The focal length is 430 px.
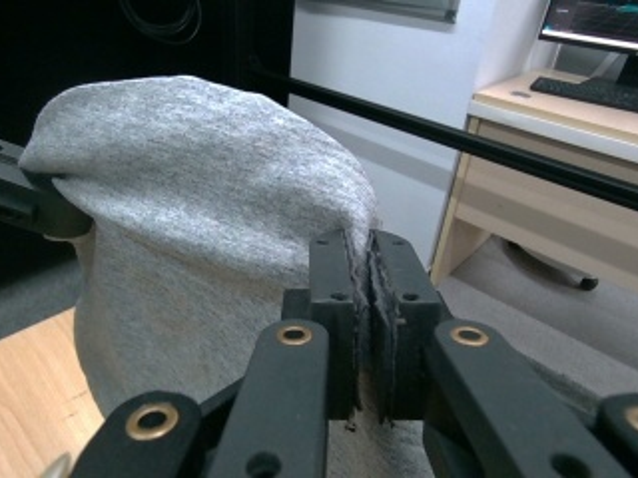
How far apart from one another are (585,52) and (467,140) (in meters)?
0.966

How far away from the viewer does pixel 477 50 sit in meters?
1.169

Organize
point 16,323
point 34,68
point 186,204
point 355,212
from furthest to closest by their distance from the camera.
1. point 16,323
2. point 34,68
3. point 186,204
4. point 355,212

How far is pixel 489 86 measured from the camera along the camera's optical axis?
1.280 m

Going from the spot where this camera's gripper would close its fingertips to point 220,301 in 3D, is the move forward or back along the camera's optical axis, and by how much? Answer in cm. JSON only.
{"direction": "forward", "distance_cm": 3.7}

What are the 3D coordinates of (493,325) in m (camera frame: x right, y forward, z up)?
(0.599, 1.482, -0.298)

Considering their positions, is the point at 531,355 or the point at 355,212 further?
the point at 531,355

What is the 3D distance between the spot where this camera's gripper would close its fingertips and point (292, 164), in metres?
0.039

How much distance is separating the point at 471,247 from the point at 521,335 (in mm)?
446

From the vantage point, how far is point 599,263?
3.980ft

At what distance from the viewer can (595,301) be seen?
162.1 centimetres

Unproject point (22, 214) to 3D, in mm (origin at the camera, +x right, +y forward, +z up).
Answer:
(-117, 170, 10)

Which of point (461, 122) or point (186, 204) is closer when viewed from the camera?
point (186, 204)

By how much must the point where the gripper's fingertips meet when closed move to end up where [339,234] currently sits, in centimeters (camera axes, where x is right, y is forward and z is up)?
(-0.3, 1.3, 0.8)

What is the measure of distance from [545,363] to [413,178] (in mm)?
726

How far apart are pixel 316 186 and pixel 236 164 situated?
2.9cm

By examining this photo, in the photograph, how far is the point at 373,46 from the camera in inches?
53.54

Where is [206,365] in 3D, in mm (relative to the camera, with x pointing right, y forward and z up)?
(-42, 161, -47)

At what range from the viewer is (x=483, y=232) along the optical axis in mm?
1820

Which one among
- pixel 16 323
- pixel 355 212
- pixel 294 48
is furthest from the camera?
pixel 294 48

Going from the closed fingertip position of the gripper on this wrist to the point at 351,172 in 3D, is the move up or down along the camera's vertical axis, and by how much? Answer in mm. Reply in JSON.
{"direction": "up", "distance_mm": 27}

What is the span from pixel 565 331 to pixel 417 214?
2.116ft

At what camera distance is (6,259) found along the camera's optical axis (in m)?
1.414

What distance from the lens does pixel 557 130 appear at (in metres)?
1.111

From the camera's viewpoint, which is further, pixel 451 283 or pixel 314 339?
pixel 451 283

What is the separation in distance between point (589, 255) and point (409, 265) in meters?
1.358

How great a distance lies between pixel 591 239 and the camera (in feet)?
3.955
